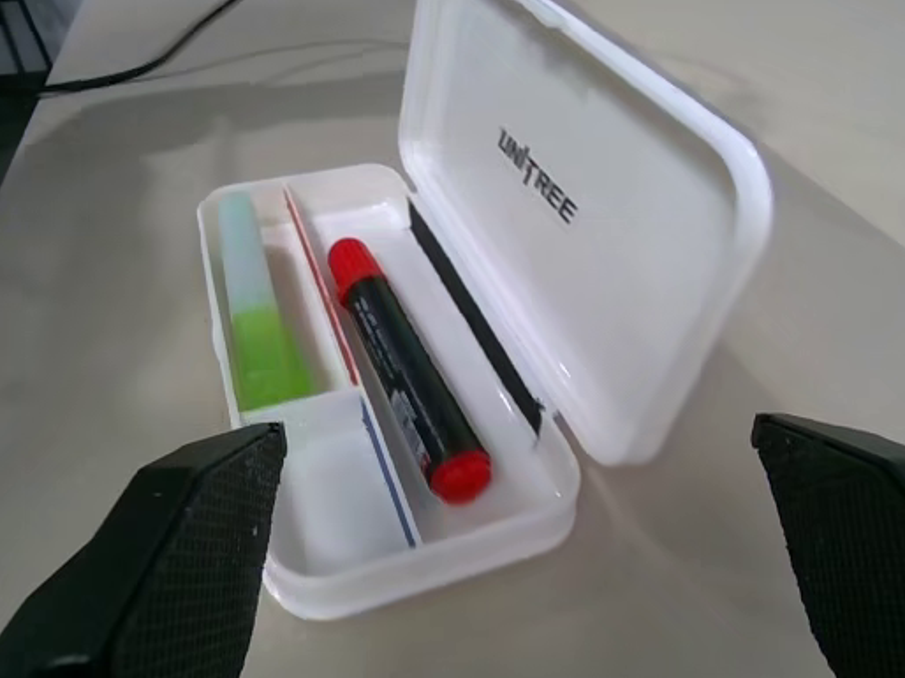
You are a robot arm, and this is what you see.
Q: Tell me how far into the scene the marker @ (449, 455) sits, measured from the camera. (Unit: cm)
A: 17.0
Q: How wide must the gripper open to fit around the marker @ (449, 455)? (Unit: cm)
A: 1.5
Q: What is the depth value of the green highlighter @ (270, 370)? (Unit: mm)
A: 187
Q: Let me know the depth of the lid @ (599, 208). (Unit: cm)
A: 16.3
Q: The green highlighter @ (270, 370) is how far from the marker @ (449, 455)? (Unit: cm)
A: 5.6
